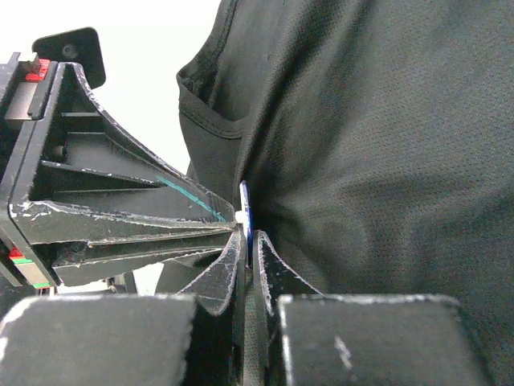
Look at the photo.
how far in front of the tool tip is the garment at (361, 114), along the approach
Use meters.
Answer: 0.033 m
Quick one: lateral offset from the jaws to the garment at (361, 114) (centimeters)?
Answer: Right by 4.8 cm
